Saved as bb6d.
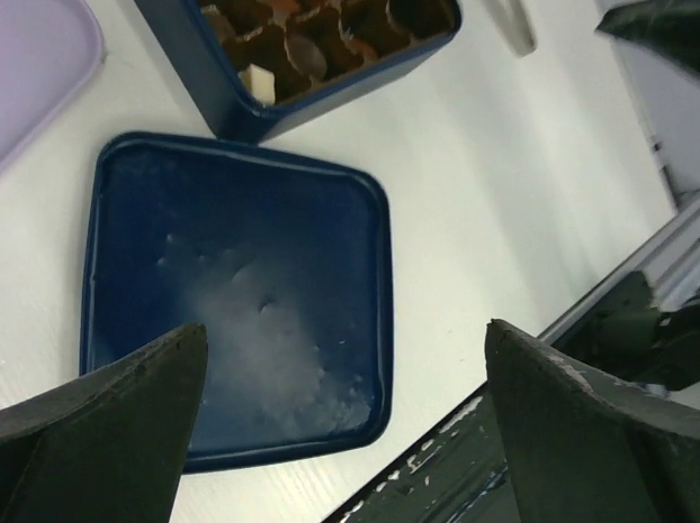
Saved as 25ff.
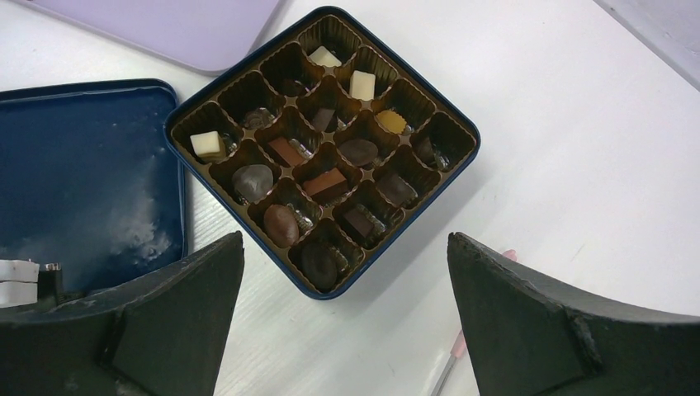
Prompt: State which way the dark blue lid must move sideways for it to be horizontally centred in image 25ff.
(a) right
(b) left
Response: (a)

